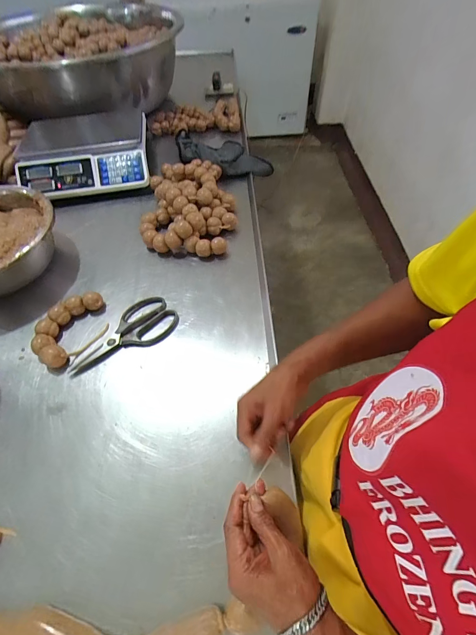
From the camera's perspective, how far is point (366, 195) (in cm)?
160.2

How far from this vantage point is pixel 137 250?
694 mm

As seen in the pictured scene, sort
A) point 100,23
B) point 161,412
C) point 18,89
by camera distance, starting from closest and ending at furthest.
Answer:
1. point 161,412
2. point 18,89
3. point 100,23

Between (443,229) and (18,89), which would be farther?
(443,229)

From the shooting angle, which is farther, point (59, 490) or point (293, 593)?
point (59, 490)

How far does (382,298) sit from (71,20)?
131.6cm

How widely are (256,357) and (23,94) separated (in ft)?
3.40

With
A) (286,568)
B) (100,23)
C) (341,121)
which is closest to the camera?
(286,568)

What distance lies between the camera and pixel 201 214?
669 mm

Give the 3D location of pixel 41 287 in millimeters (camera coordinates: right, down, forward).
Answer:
(-438, -67, 685)

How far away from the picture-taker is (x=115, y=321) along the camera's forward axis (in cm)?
59.1

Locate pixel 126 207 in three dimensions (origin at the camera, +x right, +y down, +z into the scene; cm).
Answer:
(-28.4, -27.9, 78.1)

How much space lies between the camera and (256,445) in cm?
38.3

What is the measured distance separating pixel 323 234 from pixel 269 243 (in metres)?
0.33

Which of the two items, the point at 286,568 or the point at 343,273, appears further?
the point at 343,273

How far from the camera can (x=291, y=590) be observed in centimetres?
27.3

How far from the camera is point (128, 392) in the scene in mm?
505

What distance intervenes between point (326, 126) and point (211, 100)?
1.59 meters

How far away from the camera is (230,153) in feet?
2.70

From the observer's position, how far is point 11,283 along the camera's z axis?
23.56 inches

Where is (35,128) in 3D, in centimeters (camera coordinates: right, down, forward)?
(-58.4, -54.4, 88.3)

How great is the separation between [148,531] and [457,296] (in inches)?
18.13

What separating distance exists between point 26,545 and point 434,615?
0.45 meters
